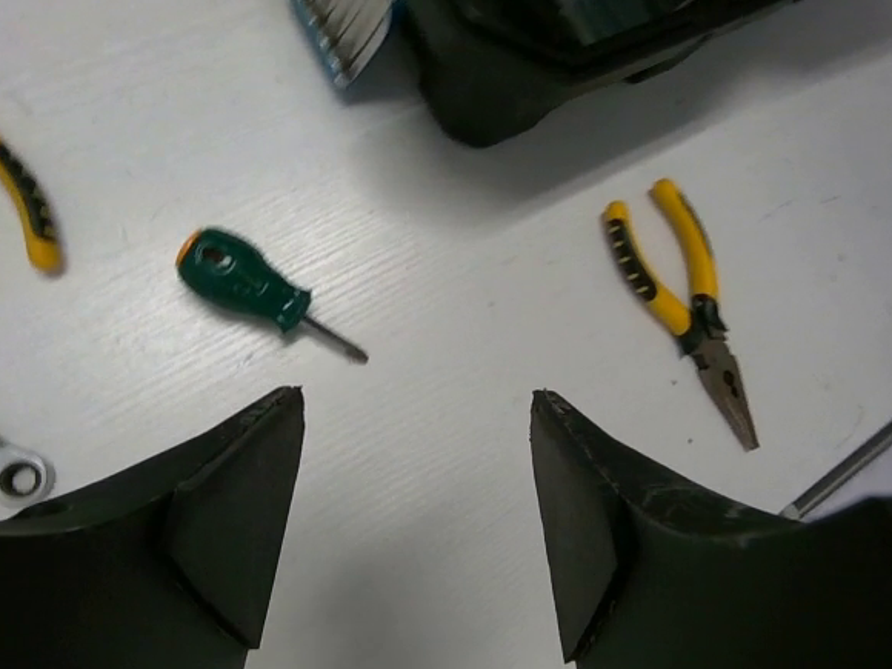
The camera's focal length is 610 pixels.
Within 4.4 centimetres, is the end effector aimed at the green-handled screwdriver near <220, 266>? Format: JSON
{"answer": false}

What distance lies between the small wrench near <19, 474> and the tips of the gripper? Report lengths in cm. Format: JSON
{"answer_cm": 21.3}

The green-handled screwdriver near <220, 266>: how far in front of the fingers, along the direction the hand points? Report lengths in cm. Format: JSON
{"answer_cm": 10.9}

